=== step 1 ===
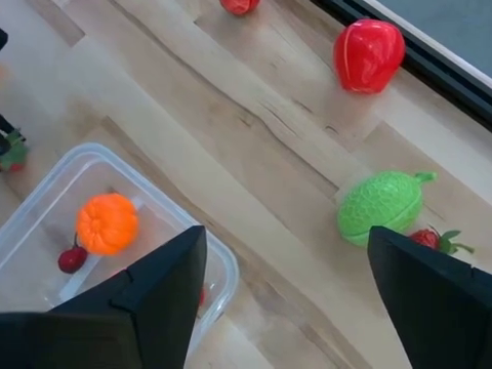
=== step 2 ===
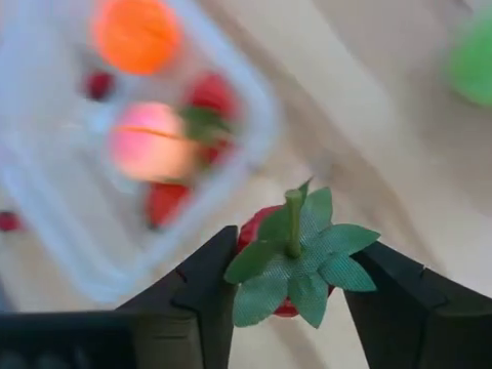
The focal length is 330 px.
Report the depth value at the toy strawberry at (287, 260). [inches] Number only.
3.2

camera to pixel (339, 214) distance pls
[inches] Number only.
8.2

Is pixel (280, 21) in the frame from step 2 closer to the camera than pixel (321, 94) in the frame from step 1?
Yes

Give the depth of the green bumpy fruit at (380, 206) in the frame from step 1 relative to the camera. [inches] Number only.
9.6

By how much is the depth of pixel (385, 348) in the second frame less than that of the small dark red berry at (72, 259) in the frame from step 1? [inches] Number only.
9.0

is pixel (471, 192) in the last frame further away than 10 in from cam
No

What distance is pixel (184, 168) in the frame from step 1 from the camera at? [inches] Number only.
12.7

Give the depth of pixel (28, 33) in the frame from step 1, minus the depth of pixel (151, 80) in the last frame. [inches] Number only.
5.6

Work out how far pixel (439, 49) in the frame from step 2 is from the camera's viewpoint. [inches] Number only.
6.8

